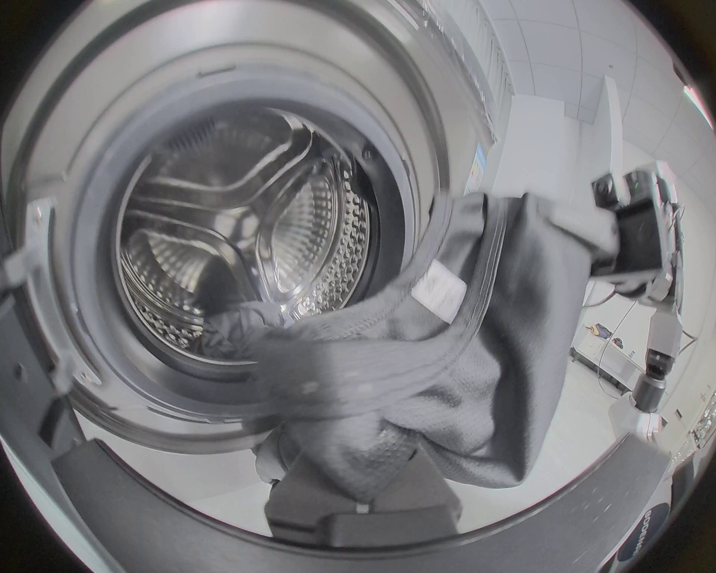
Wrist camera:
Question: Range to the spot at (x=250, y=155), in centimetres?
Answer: The depth is 29.5 cm.

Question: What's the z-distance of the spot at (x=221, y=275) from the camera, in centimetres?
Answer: About 37.2 cm from the camera.

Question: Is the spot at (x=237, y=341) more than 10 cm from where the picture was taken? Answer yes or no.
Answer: Yes.

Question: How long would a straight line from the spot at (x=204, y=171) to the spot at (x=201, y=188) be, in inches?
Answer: Somewhere around 1.2 in.

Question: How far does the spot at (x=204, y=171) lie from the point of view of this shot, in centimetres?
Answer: About 25.6 cm from the camera.

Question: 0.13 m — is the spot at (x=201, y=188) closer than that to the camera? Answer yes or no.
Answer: No.

